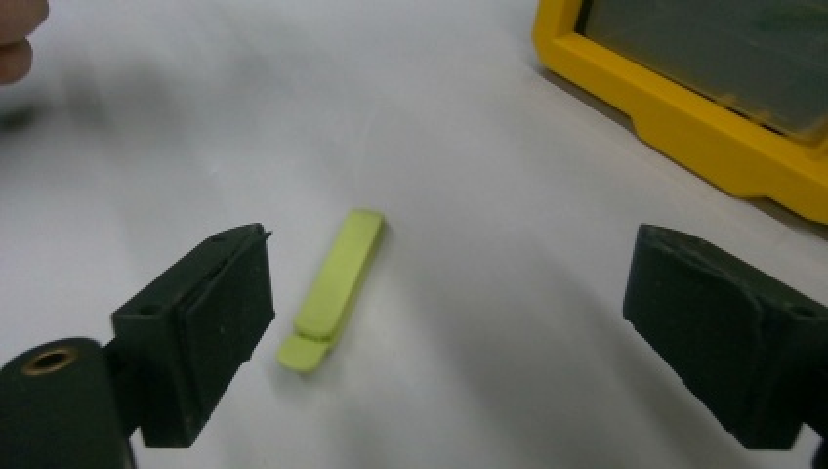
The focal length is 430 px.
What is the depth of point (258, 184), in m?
0.182
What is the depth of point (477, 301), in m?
0.149
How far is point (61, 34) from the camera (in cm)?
25.6
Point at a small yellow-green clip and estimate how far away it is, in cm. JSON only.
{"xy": [321, 321], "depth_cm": 13.2}
